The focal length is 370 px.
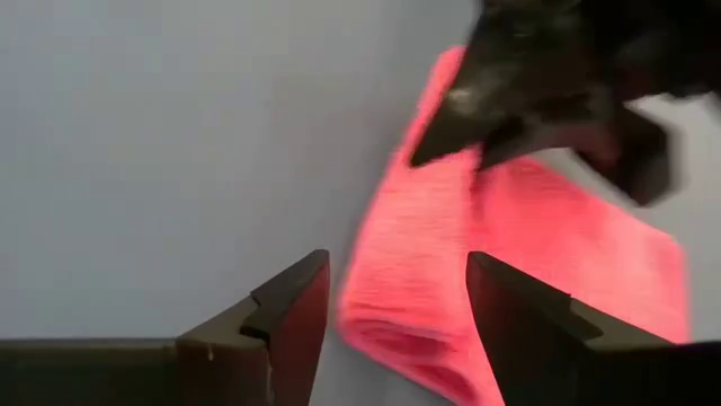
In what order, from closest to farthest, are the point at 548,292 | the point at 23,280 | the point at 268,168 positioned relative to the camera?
1. the point at 548,292
2. the point at 23,280
3. the point at 268,168

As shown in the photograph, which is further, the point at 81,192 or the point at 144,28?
the point at 144,28

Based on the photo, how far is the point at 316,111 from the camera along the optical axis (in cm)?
20.2

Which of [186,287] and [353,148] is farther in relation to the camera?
[353,148]

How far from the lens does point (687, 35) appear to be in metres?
0.126

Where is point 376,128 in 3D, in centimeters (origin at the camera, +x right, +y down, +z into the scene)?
(0.8, -4.4, 21.0)

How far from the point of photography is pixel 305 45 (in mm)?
225

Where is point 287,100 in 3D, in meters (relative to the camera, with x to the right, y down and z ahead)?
(-0.041, -0.056, 0.198)

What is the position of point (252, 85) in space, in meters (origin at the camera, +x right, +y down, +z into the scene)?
(-0.059, -0.064, 0.196)

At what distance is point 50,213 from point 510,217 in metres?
0.210

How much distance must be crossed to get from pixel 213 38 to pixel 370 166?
114 mm

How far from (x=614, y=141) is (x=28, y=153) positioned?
0.245 m

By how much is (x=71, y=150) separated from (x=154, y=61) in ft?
0.206

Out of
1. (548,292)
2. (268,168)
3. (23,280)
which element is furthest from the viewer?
(268,168)

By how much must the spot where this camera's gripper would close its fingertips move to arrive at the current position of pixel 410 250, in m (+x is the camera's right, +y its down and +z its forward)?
(0.008, -0.001, 0.033)

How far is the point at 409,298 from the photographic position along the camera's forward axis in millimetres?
131

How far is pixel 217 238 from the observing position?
14.9 centimetres

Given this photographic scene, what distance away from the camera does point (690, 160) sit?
1.028 feet

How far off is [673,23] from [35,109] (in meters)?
0.245

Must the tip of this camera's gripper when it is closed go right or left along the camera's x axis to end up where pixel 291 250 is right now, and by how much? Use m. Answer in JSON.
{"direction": "left", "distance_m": 0.041}

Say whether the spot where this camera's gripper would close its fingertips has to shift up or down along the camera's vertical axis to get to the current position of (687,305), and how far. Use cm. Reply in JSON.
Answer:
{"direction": "down", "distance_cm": 4.3}

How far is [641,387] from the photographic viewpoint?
1.85 inches

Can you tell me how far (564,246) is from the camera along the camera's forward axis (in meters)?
0.205

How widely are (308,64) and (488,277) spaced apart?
17.5 cm

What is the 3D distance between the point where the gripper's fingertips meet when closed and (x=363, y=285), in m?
0.030

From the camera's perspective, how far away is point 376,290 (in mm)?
134
